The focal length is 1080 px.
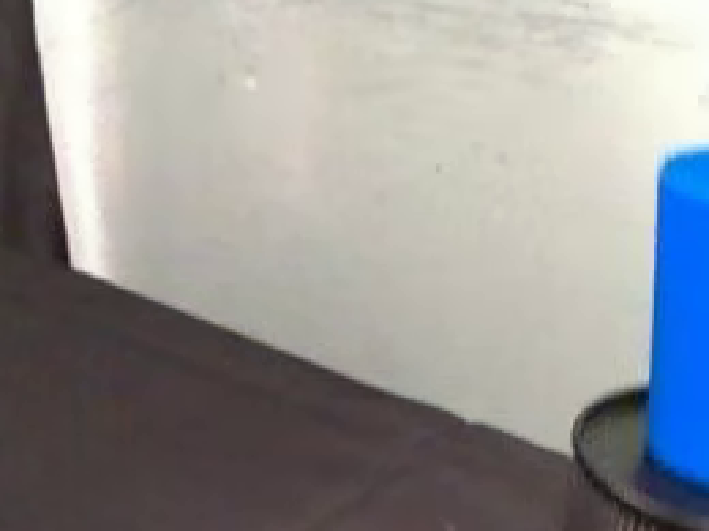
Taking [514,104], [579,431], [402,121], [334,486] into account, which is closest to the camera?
[579,431]

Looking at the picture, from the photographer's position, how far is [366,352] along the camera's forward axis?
3.108ft

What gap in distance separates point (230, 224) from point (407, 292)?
199 millimetres

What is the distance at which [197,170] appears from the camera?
1010 mm

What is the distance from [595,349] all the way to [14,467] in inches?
18.90

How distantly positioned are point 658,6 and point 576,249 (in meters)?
0.173

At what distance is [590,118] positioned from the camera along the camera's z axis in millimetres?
769

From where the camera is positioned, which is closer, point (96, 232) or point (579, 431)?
point (579, 431)

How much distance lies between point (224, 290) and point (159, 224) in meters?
0.099

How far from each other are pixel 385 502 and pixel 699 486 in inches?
6.96

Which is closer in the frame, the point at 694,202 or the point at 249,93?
the point at 694,202

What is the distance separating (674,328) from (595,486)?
47mm

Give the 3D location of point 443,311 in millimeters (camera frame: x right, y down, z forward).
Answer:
(70, 39, 886)

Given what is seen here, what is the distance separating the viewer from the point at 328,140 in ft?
2.980

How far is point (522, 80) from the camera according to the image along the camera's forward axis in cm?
79.2

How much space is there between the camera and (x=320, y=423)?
1.690 ft

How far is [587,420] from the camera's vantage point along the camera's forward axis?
33.0 centimetres

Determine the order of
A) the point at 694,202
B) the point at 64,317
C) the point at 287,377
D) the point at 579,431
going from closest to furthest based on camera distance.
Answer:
the point at 694,202, the point at 579,431, the point at 287,377, the point at 64,317

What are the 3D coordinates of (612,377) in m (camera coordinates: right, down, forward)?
(0.186, 0.083, 0.810)

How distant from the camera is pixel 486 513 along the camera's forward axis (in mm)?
449

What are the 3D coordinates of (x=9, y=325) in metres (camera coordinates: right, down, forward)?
(-0.200, 0.034, 0.605)

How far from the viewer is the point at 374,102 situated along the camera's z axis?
2.855 ft

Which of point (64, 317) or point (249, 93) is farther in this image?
point (249, 93)
